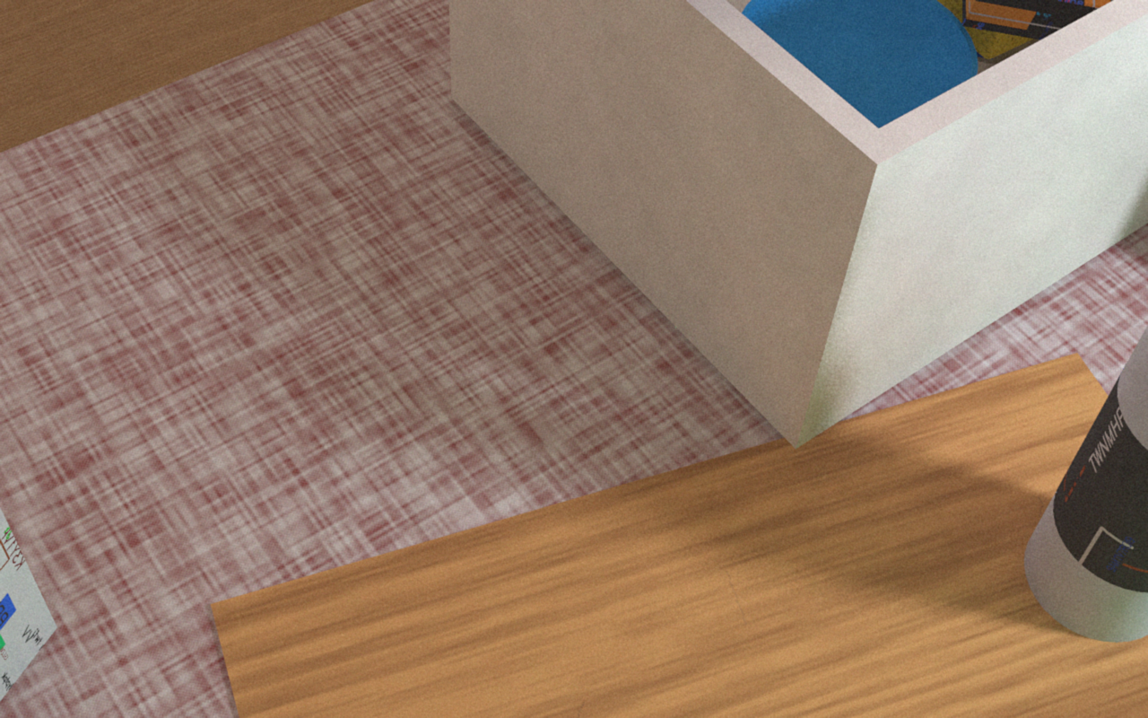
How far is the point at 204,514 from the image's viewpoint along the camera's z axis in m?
0.615

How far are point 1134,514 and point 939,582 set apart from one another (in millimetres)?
97

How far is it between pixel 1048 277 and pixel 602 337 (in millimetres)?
208

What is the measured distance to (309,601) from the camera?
0.592 meters

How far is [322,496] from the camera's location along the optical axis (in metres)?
0.623

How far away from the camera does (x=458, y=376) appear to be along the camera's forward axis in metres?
0.664

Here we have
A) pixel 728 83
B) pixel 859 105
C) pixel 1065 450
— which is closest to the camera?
pixel 728 83

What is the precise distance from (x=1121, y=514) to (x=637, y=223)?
0.239 m

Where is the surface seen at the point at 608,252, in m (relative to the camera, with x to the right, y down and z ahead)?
(0.016, -0.049, 0.704)

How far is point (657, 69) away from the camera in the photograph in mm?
596

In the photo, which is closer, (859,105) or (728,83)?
(728,83)

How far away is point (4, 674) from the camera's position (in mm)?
557

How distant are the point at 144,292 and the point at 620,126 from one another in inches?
8.92

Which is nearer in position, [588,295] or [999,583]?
[999,583]

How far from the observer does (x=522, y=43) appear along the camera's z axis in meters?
0.678

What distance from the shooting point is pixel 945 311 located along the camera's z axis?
64.7 cm

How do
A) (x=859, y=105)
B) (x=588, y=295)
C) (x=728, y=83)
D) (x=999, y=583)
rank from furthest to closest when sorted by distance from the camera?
(x=859, y=105)
(x=588, y=295)
(x=999, y=583)
(x=728, y=83)

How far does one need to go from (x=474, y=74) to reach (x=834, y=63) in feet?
0.624

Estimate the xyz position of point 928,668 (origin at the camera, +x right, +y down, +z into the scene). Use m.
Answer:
(0.137, 0.119, 0.587)

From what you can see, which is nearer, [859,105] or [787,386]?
[787,386]

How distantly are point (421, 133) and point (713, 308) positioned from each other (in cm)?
19.3

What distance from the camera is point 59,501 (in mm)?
616

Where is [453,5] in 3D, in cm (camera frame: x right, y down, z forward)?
(-5.7, -16.6, 71.7)
